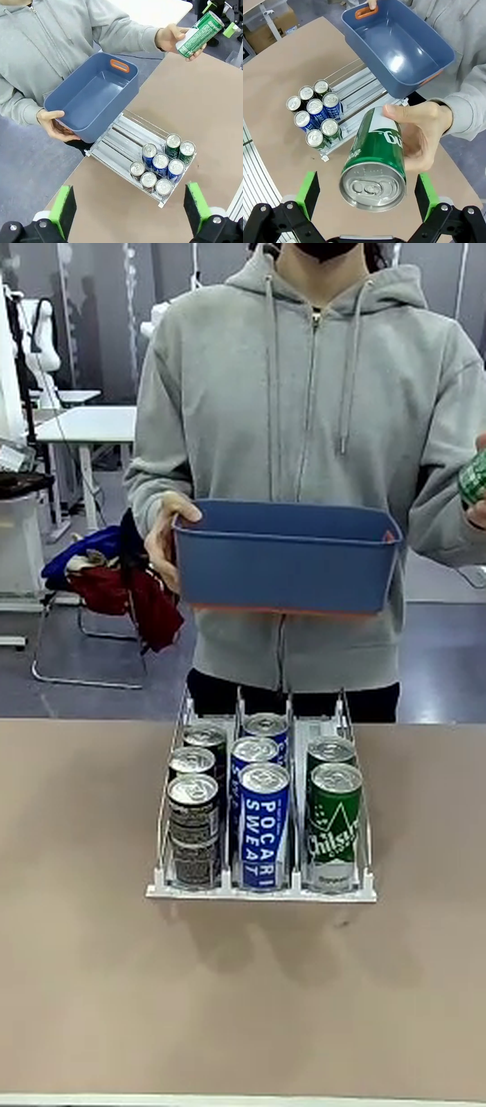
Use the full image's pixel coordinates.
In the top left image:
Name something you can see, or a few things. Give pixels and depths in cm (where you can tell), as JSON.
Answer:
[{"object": "empty blue bin", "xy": [93, 94], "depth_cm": 72.3}, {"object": "white wire dispenser", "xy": [118, 134]}]

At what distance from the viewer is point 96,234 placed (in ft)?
2.282

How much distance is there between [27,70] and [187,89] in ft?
2.248

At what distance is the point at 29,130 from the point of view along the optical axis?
6.817 feet

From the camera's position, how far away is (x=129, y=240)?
2.190ft

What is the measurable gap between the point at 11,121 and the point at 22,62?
1901 millimetres

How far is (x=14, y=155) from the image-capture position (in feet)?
6.448

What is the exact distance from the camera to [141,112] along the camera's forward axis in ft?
2.976

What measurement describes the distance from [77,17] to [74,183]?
0.633 meters

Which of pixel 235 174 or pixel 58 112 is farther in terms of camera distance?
pixel 235 174

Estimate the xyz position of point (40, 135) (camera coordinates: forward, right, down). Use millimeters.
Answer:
(2026, -835, 143)

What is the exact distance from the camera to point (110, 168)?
0.813 meters

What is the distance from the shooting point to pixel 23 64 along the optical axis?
582 mm

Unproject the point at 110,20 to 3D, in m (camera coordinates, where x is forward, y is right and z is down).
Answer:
(0.678, -0.040, -0.357)

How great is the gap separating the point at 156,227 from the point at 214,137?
1.397 ft

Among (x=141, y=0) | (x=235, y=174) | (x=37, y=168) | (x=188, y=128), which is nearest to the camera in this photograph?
(x=235, y=174)

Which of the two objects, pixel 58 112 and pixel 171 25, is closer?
pixel 171 25

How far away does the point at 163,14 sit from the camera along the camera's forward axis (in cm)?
123.3
